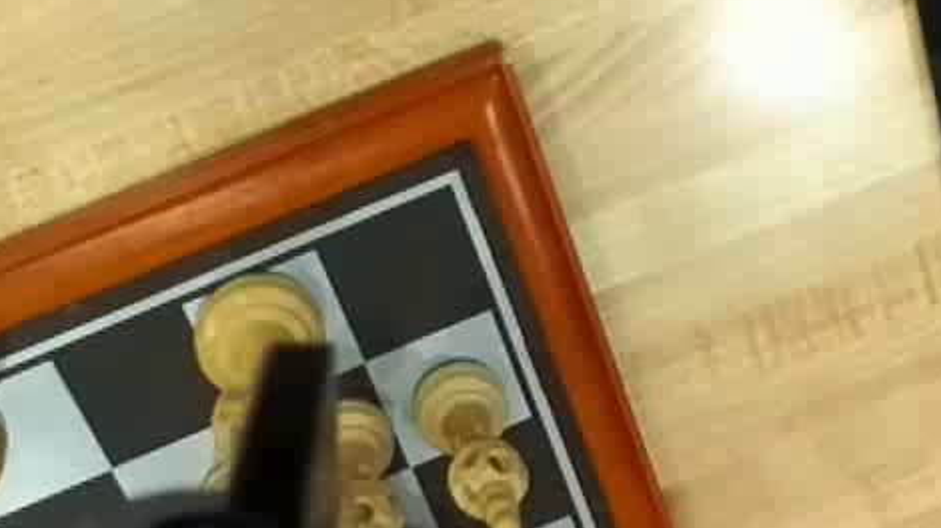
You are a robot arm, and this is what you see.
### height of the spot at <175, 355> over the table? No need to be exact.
20mm

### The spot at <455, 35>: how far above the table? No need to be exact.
0mm

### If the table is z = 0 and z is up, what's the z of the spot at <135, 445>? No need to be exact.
21mm

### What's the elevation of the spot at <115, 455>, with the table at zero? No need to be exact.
21mm

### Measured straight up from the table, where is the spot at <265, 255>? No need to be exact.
19mm

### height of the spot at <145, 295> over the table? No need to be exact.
18mm

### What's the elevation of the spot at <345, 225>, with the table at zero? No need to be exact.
20mm

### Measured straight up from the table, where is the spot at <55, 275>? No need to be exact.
16mm

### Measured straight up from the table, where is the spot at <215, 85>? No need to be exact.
0mm

